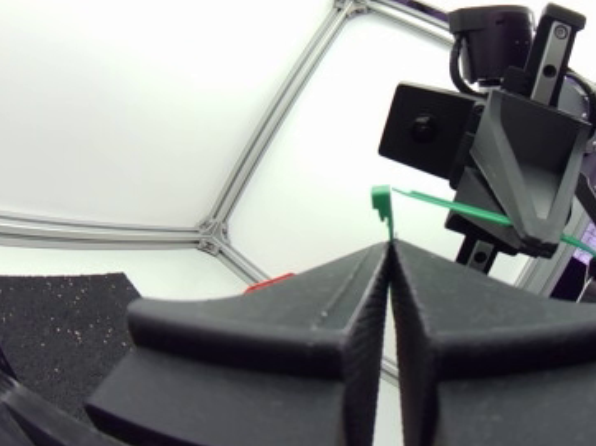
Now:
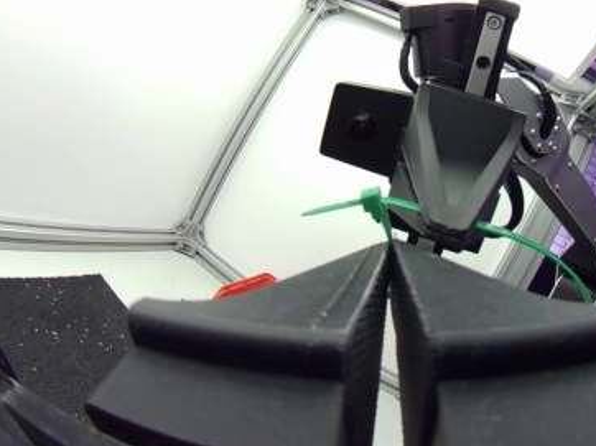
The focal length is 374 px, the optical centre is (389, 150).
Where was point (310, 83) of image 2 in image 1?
[338, 82]
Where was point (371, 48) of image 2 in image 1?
[398, 49]
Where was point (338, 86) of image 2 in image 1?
[399, 87]
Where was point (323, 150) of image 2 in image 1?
[382, 151]
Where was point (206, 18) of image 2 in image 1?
[234, 17]
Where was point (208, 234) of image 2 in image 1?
[232, 233]
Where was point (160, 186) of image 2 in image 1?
[184, 184]
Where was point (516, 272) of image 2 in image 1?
[541, 274]
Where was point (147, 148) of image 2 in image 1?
[172, 147]
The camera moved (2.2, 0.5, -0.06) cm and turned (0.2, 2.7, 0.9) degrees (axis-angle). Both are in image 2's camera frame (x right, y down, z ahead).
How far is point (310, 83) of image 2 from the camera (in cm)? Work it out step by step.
In image 1: (338, 82)
Lens distortion: small
Corrected for the turn = (338, 82) rotated by (-0.2, -2.7, -0.9) degrees = (319, 84)
Shift in x = 319 - 310 = 9 px, too small to triangulate
Estimated depth ~ 90.5 cm
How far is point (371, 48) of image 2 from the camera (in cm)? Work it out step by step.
In image 1: (398, 49)
Lens distortion: small
Corrected for the turn = (398, 49) rotated by (-0.2, -2.7, -0.9) degrees = (379, 50)
Shift in x = 379 - 371 = 8 px, too small to triangulate
Estimated depth ~ 89.7 cm
